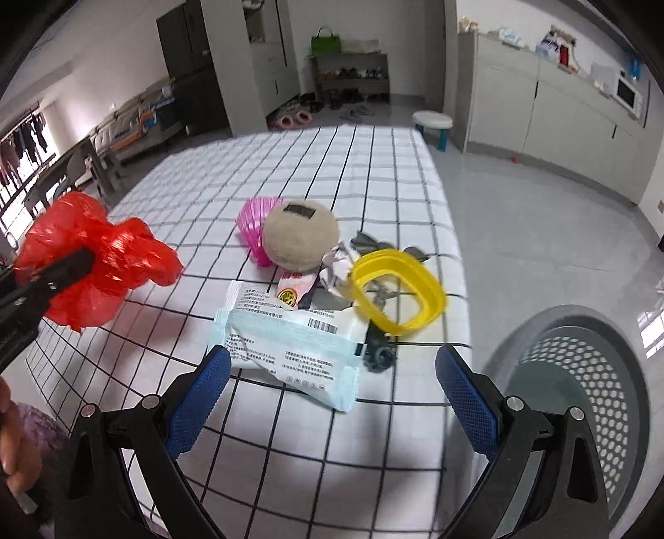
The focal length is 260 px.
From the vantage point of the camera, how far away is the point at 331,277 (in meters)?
0.20

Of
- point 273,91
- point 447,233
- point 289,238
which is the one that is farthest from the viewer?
point 273,91

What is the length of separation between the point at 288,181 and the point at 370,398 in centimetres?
31.0

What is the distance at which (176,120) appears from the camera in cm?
211.3

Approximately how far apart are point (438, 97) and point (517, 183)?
1.83 m

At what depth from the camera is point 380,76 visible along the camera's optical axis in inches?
76.75

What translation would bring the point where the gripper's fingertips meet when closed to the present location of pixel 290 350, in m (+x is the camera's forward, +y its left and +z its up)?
(0.027, 0.028, -0.006)

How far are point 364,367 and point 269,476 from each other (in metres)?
0.10

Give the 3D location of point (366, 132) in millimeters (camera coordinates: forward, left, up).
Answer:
(454, -68, 309)

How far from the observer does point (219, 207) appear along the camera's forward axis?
330 millimetres

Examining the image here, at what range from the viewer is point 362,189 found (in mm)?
315

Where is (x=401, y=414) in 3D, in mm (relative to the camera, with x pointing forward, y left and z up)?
(151, -46, -89)

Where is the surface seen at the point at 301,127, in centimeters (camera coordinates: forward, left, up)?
(177.3, 25.1, 125.8)

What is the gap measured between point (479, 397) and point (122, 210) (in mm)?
655

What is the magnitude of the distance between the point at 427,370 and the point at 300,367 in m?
0.09

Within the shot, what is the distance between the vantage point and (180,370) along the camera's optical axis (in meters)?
0.18

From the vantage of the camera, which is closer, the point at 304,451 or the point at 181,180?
the point at 304,451

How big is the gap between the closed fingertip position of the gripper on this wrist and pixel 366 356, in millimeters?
58

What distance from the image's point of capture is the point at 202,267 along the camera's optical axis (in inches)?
10.17

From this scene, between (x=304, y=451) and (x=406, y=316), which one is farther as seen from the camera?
(x=406, y=316)

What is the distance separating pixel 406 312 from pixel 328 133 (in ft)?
1.42

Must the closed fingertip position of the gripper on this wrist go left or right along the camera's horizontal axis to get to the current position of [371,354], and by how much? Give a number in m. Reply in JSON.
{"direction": "right", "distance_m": 0.026}

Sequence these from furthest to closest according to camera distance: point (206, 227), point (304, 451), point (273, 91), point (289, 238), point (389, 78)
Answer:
1. point (389, 78)
2. point (273, 91)
3. point (206, 227)
4. point (289, 238)
5. point (304, 451)

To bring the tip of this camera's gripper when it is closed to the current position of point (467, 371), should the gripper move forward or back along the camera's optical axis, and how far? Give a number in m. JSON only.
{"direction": "back", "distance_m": 0.045}

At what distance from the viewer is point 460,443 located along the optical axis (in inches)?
4.73

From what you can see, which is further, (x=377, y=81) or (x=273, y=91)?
(x=377, y=81)

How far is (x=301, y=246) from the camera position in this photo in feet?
0.63
